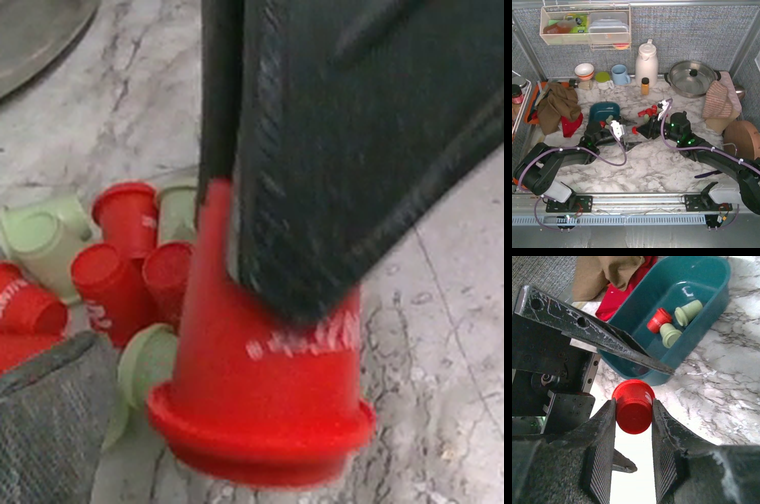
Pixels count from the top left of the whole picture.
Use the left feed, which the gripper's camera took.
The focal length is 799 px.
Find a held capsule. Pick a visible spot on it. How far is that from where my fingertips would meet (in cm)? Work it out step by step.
Where the fingertips would meet: at (309, 351), depth: about 15.0 cm
Held capsule: at (263, 385), depth: about 11.1 cm
Ahead = object depth - fingertip depth = 11.1 - 15.0 = -3.9 cm
Right of the fingertips: about -0.5 cm
Down from the fingertips: about 0.0 cm
Total distance = sqrt(ahead^2 + right^2 + down^2) = sqrt((-3.9)^2 + (-0.5)^2 + 0.0^2) = 3.9 cm
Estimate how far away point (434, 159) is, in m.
0.109
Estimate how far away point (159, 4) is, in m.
0.554
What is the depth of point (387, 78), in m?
0.105
